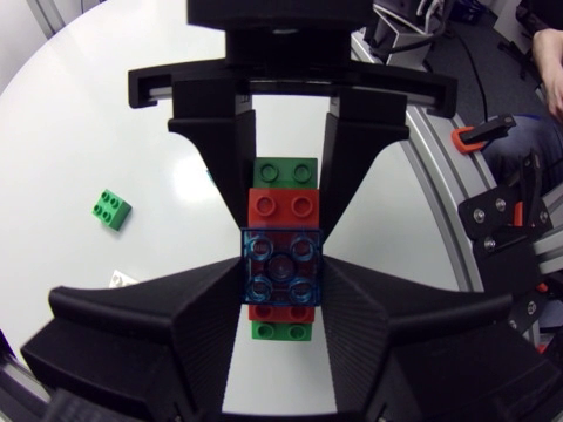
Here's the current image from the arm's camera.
- closest to cam between the spot at pixel (x=207, y=73) and the spot at pixel (x=372, y=205)?
- the spot at pixel (x=207, y=73)
- Estimate the distance from the camera to the spot at pixel (x=183, y=237). I need it in centimetres.
- ~24.2 cm
- Estimate the real-world distance between the spot at pixel (x=304, y=84) and the spot at pixel (x=429, y=94). I need it in centimetres.
- ~6.2 cm
- Length of the straight line joining the spot at pixel (x=207, y=73) and the spot at pixel (x=146, y=59)? I need it in centimetres.
- ~34.9 cm
- How much larger is the depth of the spot at pixel (x=326, y=365) than that of the spot at pixel (x=429, y=94)? I need it in centimetres.
- ~9.9 cm
